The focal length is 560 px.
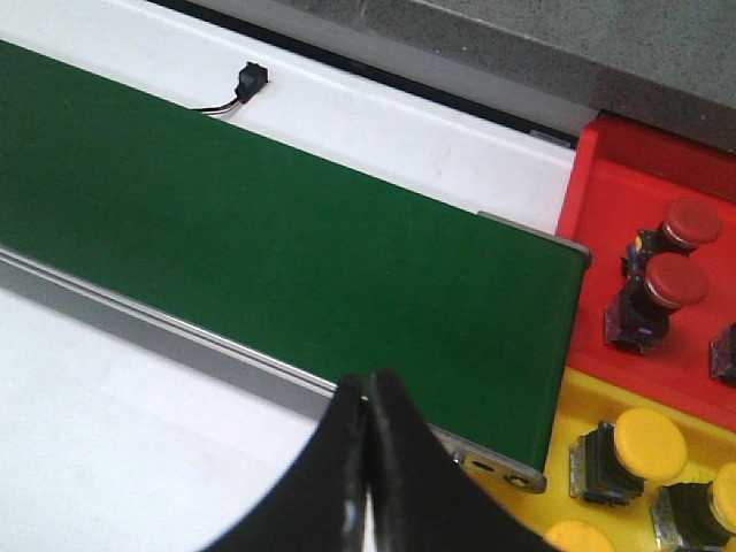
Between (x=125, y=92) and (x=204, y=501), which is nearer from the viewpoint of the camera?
(x=204, y=501)

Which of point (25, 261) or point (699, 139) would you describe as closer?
point (25, 261)

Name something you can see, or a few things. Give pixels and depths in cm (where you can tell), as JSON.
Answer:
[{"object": "small black connector", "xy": [247, 79], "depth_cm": 51.3}, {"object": "red tray", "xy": [598, 171], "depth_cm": 50.4}, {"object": "yellow tray", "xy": [541, 499]}]

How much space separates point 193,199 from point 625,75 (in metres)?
0.336

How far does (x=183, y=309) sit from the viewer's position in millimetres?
325

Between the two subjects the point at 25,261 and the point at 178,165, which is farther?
the point at 178,165

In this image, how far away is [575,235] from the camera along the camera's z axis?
45.9cm

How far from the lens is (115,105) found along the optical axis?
1.333 ft

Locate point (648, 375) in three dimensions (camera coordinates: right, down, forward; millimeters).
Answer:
(200, 79, 402)

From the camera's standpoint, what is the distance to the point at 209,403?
0.367m

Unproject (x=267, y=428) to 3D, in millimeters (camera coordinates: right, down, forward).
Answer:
(-62, 105, 362)

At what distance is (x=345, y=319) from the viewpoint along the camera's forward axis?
33.2 centimetres

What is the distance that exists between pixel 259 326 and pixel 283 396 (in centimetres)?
7.2

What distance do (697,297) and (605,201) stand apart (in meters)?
0.154

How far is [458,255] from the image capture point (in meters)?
0.363

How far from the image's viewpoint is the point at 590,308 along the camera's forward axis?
0.429 metres

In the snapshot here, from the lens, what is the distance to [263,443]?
14.03 inches

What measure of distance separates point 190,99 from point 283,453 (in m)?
0.323
